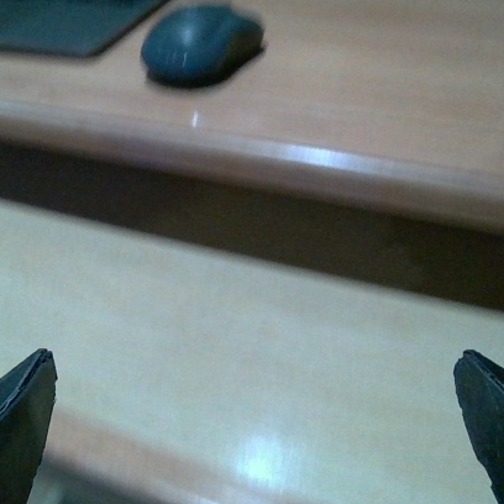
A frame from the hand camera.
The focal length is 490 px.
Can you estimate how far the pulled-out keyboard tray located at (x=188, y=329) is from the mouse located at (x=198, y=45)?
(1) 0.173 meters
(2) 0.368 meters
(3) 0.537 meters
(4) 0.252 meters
(1)

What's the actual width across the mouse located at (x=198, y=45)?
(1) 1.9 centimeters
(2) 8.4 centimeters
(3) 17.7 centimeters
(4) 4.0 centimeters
(2)

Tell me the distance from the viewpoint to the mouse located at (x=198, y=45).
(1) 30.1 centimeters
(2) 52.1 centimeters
(1)

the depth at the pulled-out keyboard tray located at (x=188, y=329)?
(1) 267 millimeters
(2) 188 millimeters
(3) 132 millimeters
(1)

